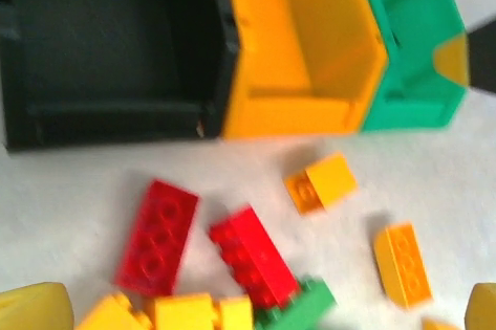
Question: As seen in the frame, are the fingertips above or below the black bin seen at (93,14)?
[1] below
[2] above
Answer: [1] below

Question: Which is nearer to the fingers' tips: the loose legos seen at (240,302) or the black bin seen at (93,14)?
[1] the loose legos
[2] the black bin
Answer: [1] the loose legos

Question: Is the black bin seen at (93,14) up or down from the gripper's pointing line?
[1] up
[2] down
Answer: [1] up

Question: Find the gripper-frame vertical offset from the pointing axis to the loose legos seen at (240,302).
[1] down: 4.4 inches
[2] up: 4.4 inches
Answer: [1] down: 4.4 inches

